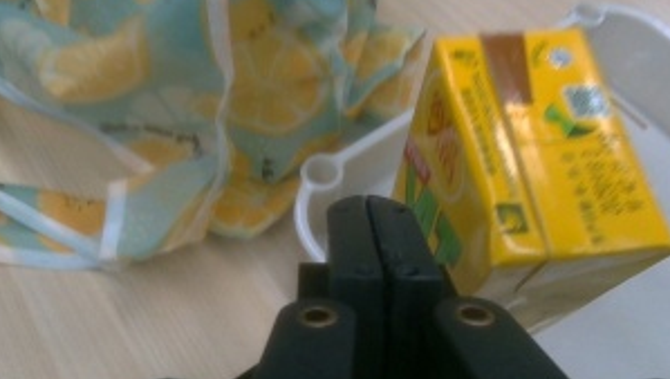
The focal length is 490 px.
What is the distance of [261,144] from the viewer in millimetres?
202

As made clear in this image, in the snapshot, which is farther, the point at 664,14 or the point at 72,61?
the point at 664,14

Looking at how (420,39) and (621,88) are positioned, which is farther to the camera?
(621,88)

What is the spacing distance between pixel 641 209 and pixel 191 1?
0.430 ft

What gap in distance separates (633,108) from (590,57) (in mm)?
168

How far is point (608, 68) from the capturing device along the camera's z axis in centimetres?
27.0

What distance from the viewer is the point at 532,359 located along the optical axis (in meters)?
0.061

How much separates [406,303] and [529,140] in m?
0.059

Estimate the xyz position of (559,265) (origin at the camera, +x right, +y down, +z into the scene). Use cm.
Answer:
(4.8, 1.6, 10.5)

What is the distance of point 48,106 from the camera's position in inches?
7.03

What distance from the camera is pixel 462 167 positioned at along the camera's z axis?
4.62 inches

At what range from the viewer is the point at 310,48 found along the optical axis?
0.174 m

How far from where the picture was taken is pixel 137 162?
0.198m

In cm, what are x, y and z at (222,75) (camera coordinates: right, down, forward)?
(-3.7, -3.7, 16.0)

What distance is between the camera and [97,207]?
211 millimetres

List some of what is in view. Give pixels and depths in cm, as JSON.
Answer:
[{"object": "yellow juice carton", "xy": [529, 169], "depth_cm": 11.1}]

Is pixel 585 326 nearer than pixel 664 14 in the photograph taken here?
Yes

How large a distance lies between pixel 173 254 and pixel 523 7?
25.1 centimetres
